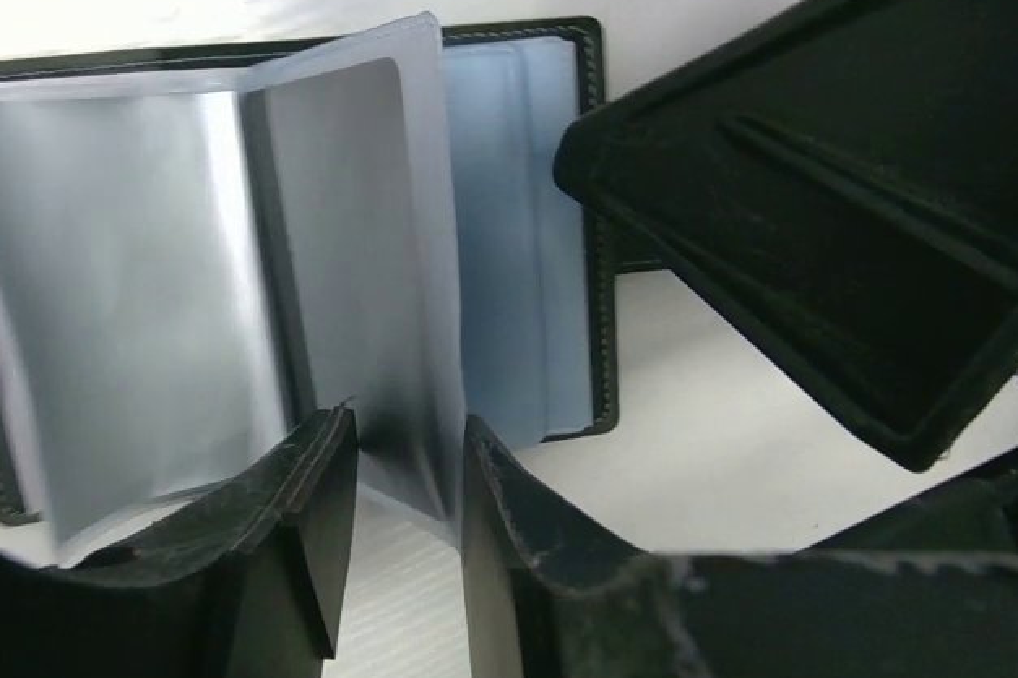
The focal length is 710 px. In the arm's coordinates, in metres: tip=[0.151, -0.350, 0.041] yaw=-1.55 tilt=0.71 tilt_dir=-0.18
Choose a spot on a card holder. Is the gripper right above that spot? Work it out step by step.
Card holder: pixel (221, 111)
Where the gripper would land: (403, 425)
Gap right in the image ≈ -0.038 m
Gap up in the image ≈ 0.067 m
Image right, in the arm's axes = (cos(yaw), sin(yaw)) = (cos(-1.55), sin(-1.55)) = (0.021, -1.000)
Image up, in the arm's axes = (-sin(yaw), cos(yaw)) = (1.000, 0.021)
Move = gap right × image right + gap up × image up = -0.038 × (0.021, -1.000) + 0.067 × (1.000, 0.021) = (0.066, 0.039) m
Goal = tip + move = (0.151, -0.350) + (0.066, 0.039) = (0.217, -0.311) m
Distance to move = √(0.066² + 0.039²) = 0.077 m
Lined up (within 0.02 m)? 0.077 ≥ 0.02, so no
